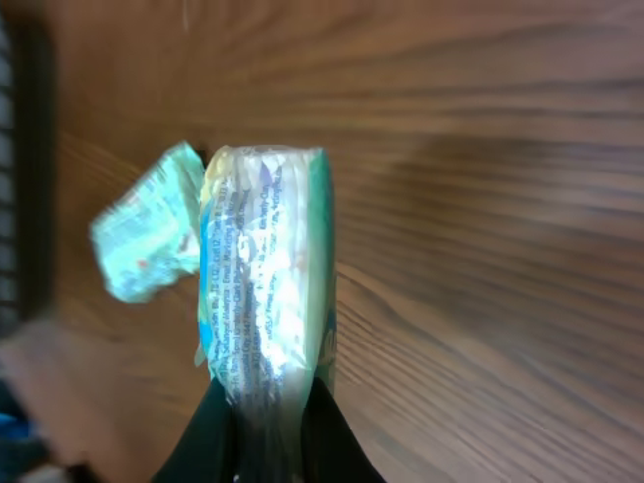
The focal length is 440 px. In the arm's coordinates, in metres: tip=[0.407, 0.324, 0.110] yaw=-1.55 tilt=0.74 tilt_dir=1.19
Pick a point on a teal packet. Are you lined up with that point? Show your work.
Teal packet: at (146, 228)
Spot straight below the gripper: (461, 288)
Gap right in the image ≈ -0.202 m
Gap up in the image ≈ 0.008 m
Image right, in the arm's axes = (cos(yaw), sin(yaw)) = (cos(-1.55), sin(-1.55)) = (0.021, -1.000)
Image up, in the arm's axes = (-sin(yaw), cos(yaw)) = (1.000, 0.021)
Move = gap right × image right + gap up × image up = -0.202 × (0.021, -1.000) + 0.008 × (1.000, 0.021) = (0.004, 0.202) m
Target = tip + move = (0.407, 0.324) + (0.004, 0.202) = (0.411, 0.526) m
Distance to move = √(0.004² + 0.202²) = 0.202 m
Lined up (within 0.02 m)? 0.202 ≥ 0.02, so no
